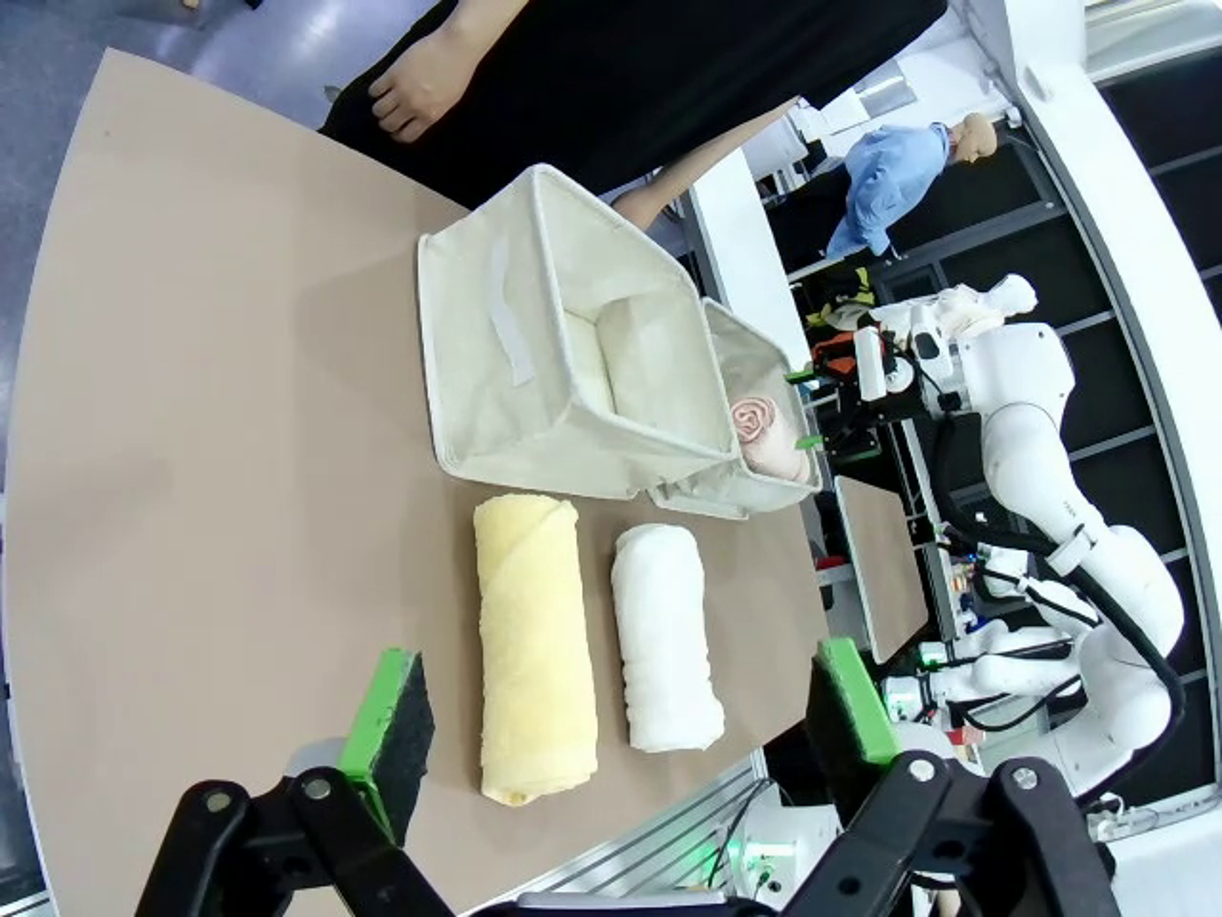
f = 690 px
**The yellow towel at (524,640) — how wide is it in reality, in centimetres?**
7.3 cm

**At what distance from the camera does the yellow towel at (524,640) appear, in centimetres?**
45.4 cm

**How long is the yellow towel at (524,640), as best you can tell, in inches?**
8.3 in

